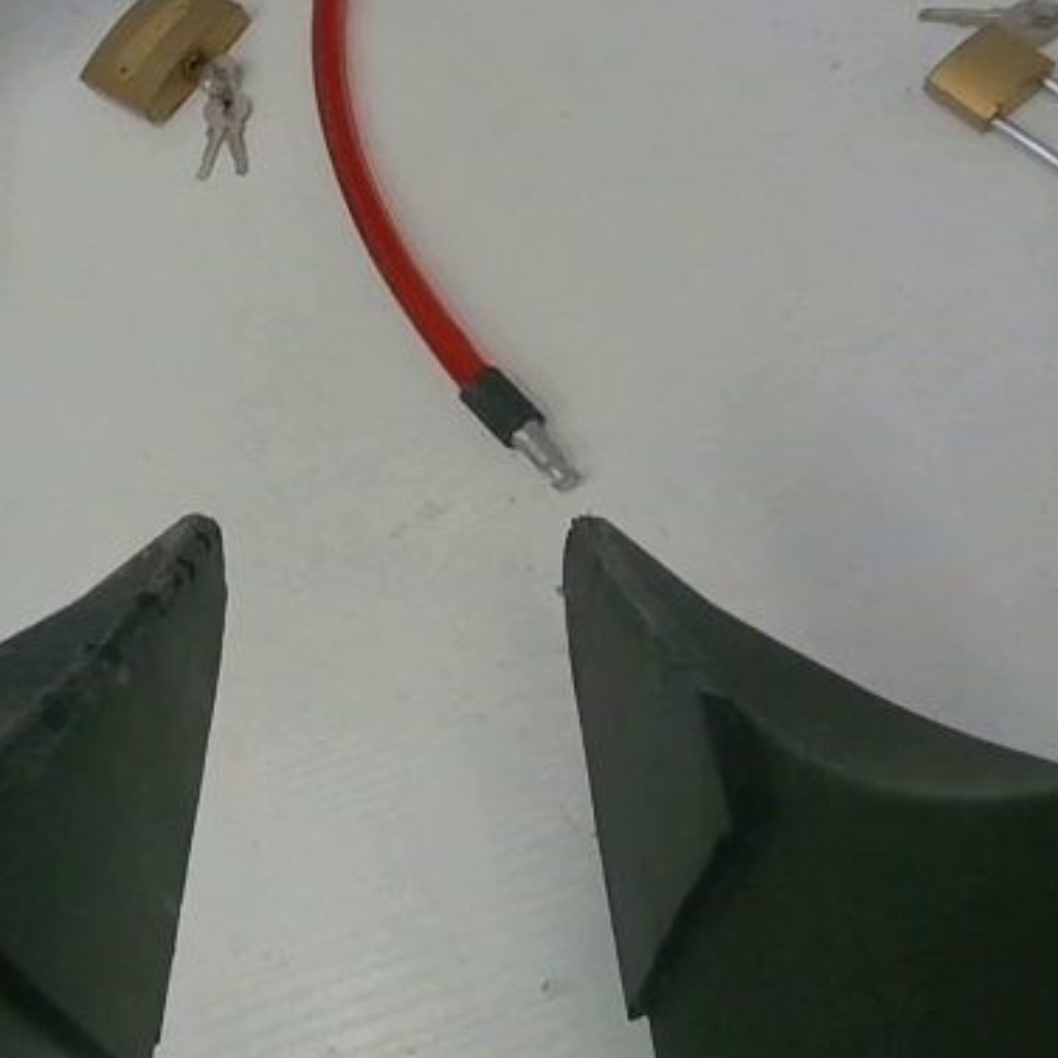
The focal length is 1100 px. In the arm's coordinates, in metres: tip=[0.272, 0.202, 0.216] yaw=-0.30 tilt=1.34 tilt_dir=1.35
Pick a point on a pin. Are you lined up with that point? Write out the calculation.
Pin: pixel (536, 443)
Going straight down, the gripper lands at: (627, 747)
Gap right in the picture ~ -0.021 m
Gap up in the picture ~ 0.097 m
Picture right, in the arm's axes = (cos(yaw), sin(yaw)) = (cos(-0.30), sin(-0.30)) = (0.955, -0.296)
Picture up, in the arm's axes = (-sin(yaw), cos(yaw)) = (0.296, 0.955)
Move = gap right * picture right + gap up * picture up = -0.021 * (0.955, -0.296) + 0.097 * (0.296, 0.955) = (0.009, 0.099) m
Target = tip + move = (0.272, 0.202) + (0.009, 0.099) = (0.281, 0.301) m
Length of the move = sqrt(0.009**2 + 0.099**2) = 0.099 m
Lined up (within 0.02 m)? 0.099 >= 0.02, so no
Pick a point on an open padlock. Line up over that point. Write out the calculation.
Open padlock: pixel (167, 32)
Going straight down, the gripper lands at: (627, 747)
Gap right in the picture ~ -0.174 m
Gap up in the picture ~ 0.315 m
Picture right, in the arm's axes = (cos(yaw), sin(yaw)) = (cos(-0.30), sin(-0.30)) = (0.955, -0.296)
Picture up, in the arm's axes = (-sin(yaw), cos(yaw)) = (0.296, 0.955)
Move = gap right * picture right + gap up * picture up = -0.174 * (0.955, -0.296) + 0.315 * (0.296, 0.955) = (-0.073, 0.352) m
Target = tip + move = (0.272, 0.202) + (-0.073, 0.352) = (0.199, 0.554) m
Length of the move = sqrt((-0.073)**2 + 0.352**2) = 0.359 m
Lined up already (within 0.02 m)? 0.359 >= 0.02, so no
